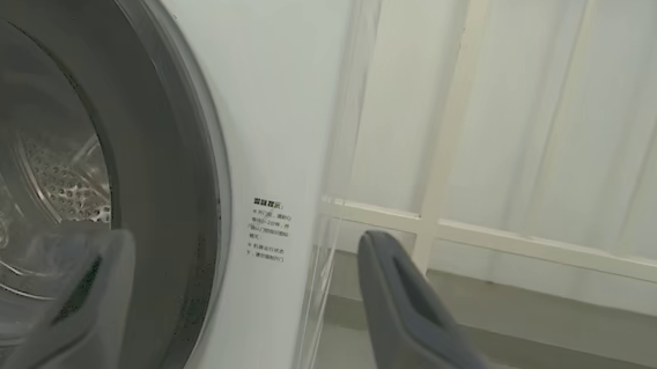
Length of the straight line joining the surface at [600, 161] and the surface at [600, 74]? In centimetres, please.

The distance is about 16.6 centimetres.

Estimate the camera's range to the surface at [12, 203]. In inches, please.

It's roughly 17.5 inches from the lens.

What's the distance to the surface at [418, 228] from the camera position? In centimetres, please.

Roughly 116.0 centimetres from the viewpoint.

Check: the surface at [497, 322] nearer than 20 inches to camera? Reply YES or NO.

NO.

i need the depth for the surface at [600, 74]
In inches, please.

I'd estimate 44.4 inches.

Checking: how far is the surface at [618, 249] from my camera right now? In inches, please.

It's about 47.4 inches away.

